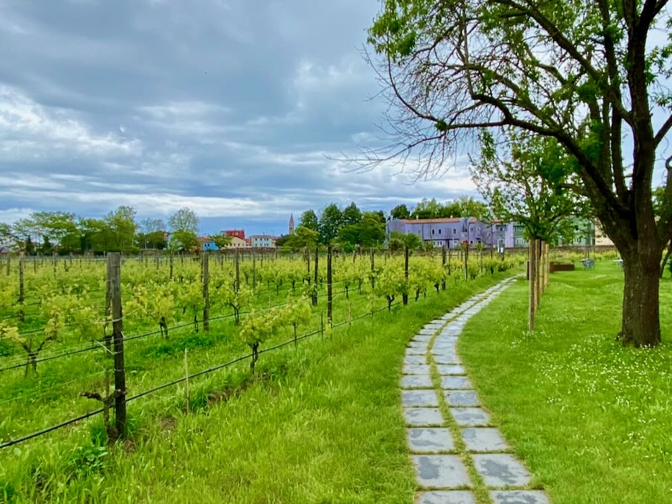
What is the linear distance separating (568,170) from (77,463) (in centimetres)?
609

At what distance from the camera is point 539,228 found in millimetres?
9446

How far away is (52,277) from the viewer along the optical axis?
58.7ft

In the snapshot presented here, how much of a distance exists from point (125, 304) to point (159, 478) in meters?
5.85

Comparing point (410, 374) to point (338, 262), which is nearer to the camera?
point (410, 374)

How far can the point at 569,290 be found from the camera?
50.7 feet

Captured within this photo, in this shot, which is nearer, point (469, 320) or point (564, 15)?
point (564, 15)

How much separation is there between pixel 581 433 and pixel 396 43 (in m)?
4.84

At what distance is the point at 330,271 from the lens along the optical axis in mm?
9218

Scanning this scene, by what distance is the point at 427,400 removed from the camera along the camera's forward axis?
15.5 ft

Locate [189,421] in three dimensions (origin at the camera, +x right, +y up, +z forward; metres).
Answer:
(-1.25, -1.45, 3.83)

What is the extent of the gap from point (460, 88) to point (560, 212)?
3.89 m

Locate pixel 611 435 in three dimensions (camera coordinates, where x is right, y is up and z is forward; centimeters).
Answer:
(220, -146, 361)

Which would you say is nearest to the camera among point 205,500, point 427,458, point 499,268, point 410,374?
point 205,500

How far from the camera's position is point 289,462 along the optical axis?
3.21 meters

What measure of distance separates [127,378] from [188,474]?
3892 millimetres

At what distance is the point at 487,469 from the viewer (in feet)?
10.5

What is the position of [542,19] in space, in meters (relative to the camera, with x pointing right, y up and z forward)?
(2.75, 3.09, 6.01)

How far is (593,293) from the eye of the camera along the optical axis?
48.3 ft

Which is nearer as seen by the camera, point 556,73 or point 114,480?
point 114,480

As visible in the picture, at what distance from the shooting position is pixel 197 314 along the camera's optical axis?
42.5 feet

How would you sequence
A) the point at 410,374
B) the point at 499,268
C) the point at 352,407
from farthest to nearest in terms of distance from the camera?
the point at 499,268, the point at 410,374, the point at 352,407

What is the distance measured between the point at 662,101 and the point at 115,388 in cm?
767
